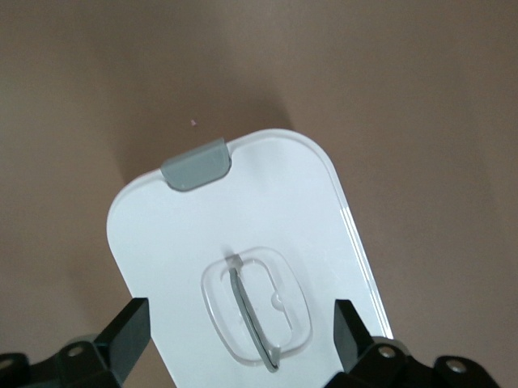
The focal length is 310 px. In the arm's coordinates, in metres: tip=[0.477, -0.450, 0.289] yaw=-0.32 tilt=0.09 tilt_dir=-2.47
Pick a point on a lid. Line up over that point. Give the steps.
Lid: at (238, 242)
Spot straight below the gripper: (258, 239)
Offset right in the image ~ -0.019 m
Offset up in the image ~ -0.003 m
Image right, in the arm's axes = (cos(yaw), sin(yaw)) = (cos(-0.32), sin(-0.32)) = (0.949, -0.315)
Image up, in the arm's axes = (-sin(yaw), cos(yaw)) = (0.315, 0.949)
Move = offset right * image right + offset up * image up = -0.019 * (0.949, -0.315) + (-0.003) * (0.315, 0.949) = (-0.019, 0.003) m
Target = tip + move = (0.477, -0.450) + (-0.019, 0.003) = (0.458, -0.447) m
Distance to move = sqrt((-0.019)**2 + 0.003**2) = 0.019 m
Lined up to begin with (within 0.02 m)? 0.019 < 0.02, so yes
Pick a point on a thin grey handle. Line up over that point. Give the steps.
Thin grey handle: at (270, 353)
Spot straight below the gripper: (258, 239)
Offset right in the image ~ 0.010 m
Offset up in the image ~ -0.119 m
Image right, in the arm's axes = (cos(yaw), sin(yaw)) = (cos(-0.32), sin(-0.32)) = (0.949, -0.315)
Image up, in the arm's axes = (-sin(yaw), cos(yaw)) = (0.315, 0.949)
Move = offset right * image right + offset up * image up = 0.010 * (0.949, -0.315) + (-0.119) * (0.315, 0.949) = (-0.028, -0.116) m
Target = tip + move = (0.477, -0.450) + (-0.028, -0.116) = (0.449, -0.566) m
Distance to move = sqrt((-0.028)**2 + (-0.116)**2) = 0.119 m
Lined up to begin with (within 0.02 m)? 0.119 >= 0.02, so no
